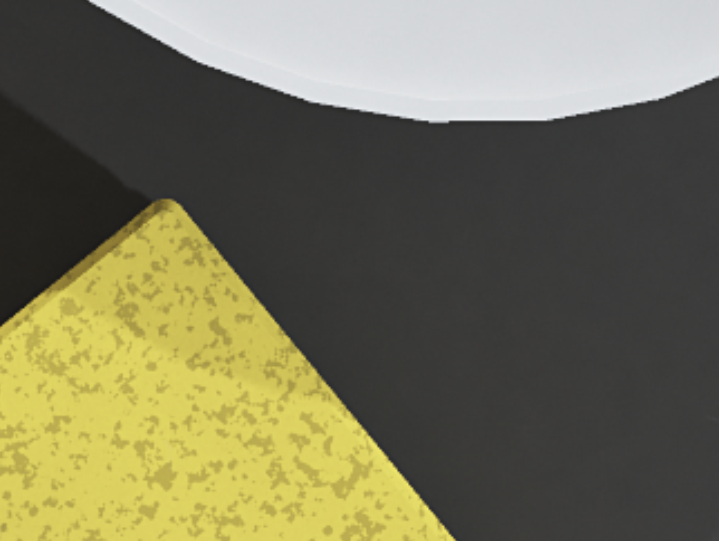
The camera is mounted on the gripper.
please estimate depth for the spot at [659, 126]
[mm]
210 mm
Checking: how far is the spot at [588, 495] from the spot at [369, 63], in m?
0.096 m
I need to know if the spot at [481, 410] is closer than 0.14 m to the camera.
no
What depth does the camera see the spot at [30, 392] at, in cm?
15.7 cm
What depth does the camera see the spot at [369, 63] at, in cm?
16.9 cm
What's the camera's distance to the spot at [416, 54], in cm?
17.4 cm
